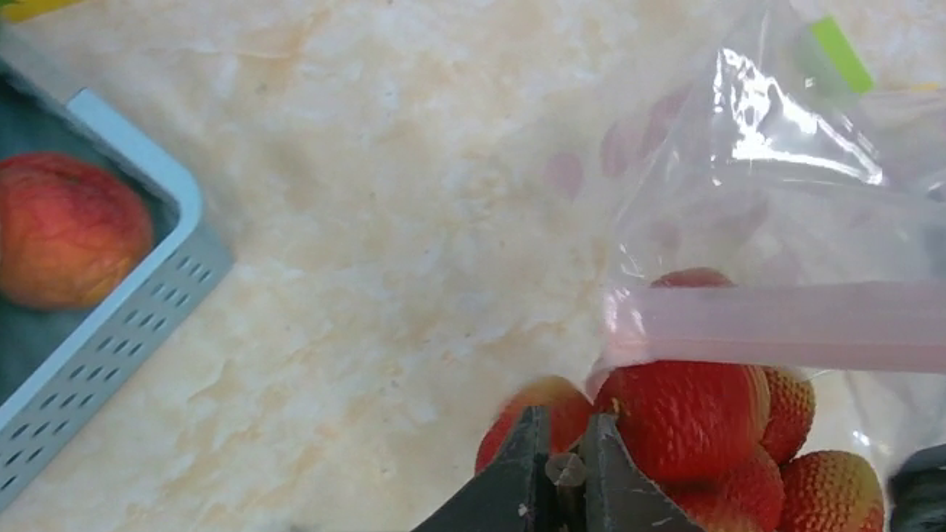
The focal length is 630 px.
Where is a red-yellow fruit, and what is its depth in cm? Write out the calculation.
Location: (71, 213)
Edge pixels: (66, 155), (77, 308)
Span in the image = sqrt((77 - 66)^2 + (308 - 155)^2) = 153 px
Physical span ≈ 6.5 cm
Depth = focal length * physical span / span in the image = 630 * 6.5 / 153 = 26.8 cm
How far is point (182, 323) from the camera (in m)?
0.312
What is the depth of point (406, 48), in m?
0.352
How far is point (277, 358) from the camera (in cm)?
32.1
